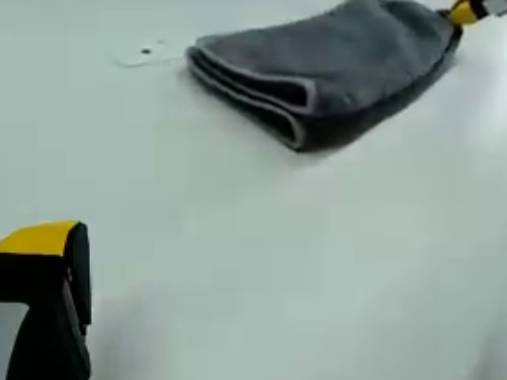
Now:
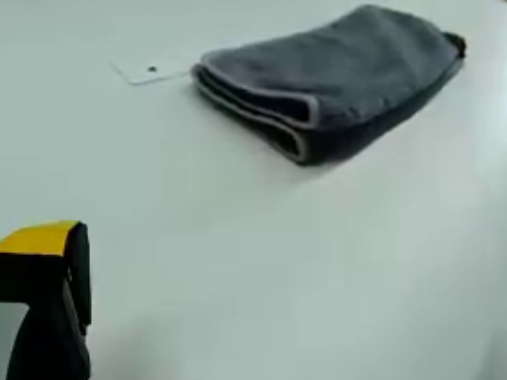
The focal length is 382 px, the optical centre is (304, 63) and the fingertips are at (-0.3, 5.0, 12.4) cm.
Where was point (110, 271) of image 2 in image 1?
[107, 254]
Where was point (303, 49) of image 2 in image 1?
[300, 35]
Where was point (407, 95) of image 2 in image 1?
[404, 84]
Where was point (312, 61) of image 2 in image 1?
[309, 48]
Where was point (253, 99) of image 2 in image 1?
[249, 83]
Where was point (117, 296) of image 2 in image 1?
[114, 277]
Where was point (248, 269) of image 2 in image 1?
[243, 258]
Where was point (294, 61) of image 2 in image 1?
[291, 48]
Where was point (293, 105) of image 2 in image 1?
[290, 90]
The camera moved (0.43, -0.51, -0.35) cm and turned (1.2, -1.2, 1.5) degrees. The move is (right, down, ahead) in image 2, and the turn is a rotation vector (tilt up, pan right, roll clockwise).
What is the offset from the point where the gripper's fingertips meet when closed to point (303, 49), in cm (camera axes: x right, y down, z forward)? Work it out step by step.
Same point in image 1: (300, 35)
Lens distortion: small
Corrected for the turn = (300, 35) rotated by (-1.2, 1.2, -1.5) degrees = (307, 43)
Disparity in y = 43 − 49 = -6 px, too small to triangulate
Estimated depth ≈ 38.5 cm
Right of the camera = (x − centre x) × depth / focal length = (303 − 304) × 38.5 / 382 = -0.1 cm
Down from the camera = (y − centre y) × depth / focal length = (49 − 63) × 38.5 / 382 = -1.4 cm
From the fingertips = (right, down, depth) − fingertips = (-0.1, -1.4, 38.5) − (-0.3, 5.0, 12.4) = (0.2, -6.4, 26.1) cm
Between the fingers? no
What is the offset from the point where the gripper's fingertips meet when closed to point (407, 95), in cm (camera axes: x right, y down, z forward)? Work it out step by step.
Same point in image 1: (404, 84)
Lens distortion: small
Corrected for the turn = (404, 84) rotated by (-1.2, 1.2, -1.5) degrees = (413, 89)
Disparity in x = 413 − 407 = 6 px, too small to triangulate
Estimated depth ≈ 33.5 cm
Right of the camera ≈ 9.3 cm
Down from the camera ≈ 3.0 cm
From the fingertips = (right, down, depth) − fingertips = (9.3, 3.0, 33.5) − (-0.3, 5.0, 12.4) = (9.6, -2.0, 21.1) cm
Between the fingers? no
